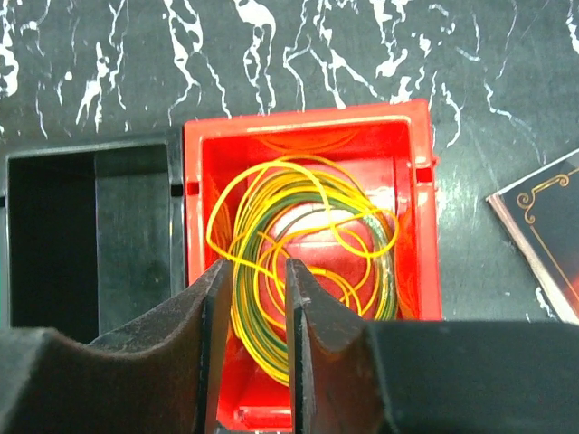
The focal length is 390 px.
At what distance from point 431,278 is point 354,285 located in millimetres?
83

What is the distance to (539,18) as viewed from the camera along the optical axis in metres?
0.24

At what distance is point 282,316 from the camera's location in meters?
0.26

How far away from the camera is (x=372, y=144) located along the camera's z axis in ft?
0.73

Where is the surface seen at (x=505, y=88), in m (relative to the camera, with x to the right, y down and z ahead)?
(0.134, -0.080, 0.247)

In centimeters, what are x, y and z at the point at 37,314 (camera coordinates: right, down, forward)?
(-15.6, 6.0, 23.4)

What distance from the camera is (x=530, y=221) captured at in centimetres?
22.4

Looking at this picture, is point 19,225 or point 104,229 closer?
point 19,225

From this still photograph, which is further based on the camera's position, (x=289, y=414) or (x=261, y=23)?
(x=261, y=23)

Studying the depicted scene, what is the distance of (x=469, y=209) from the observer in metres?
0.25

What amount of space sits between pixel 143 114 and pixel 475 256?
253 mm

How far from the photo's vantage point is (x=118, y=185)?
0.954 ft

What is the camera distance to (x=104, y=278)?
29.0 centimetres

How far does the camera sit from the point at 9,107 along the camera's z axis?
12.49 inches

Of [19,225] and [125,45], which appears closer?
[19,225]

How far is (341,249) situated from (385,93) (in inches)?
4.19

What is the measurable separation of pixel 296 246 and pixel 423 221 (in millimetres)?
103

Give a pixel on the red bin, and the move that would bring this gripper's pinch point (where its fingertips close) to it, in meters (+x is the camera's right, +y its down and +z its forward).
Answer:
(309, 121), offset (0.022, -0.065, 0.041)
